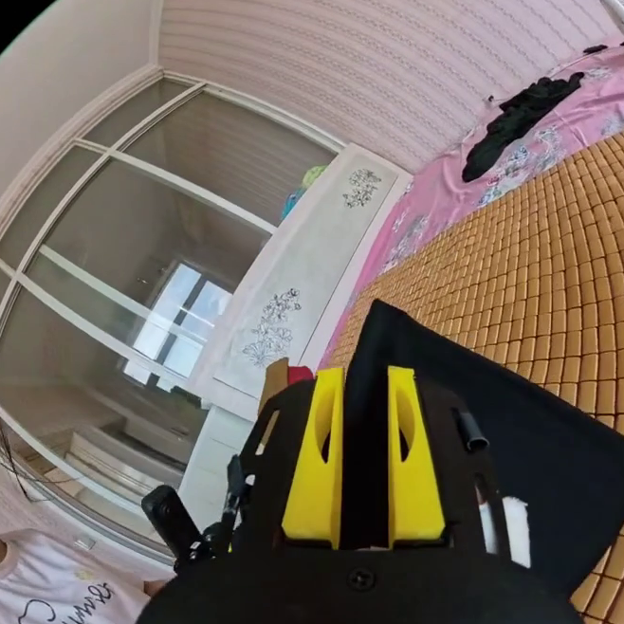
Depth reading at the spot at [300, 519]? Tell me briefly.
About 2.1in from the camera.

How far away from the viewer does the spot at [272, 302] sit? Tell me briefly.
58.5in, roughly.

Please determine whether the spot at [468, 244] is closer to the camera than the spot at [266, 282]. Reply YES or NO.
YES

